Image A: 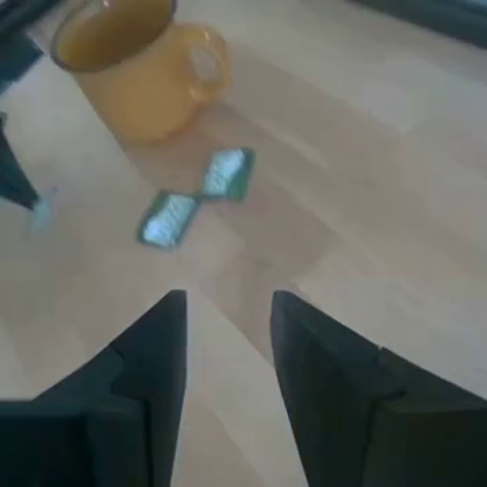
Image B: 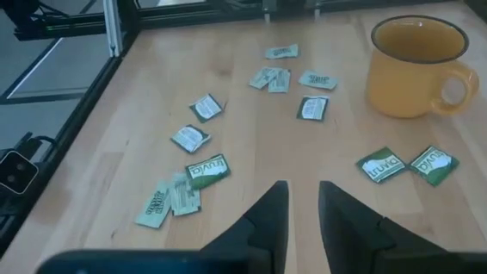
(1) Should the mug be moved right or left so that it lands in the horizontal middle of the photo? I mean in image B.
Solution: left
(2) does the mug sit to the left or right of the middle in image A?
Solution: left
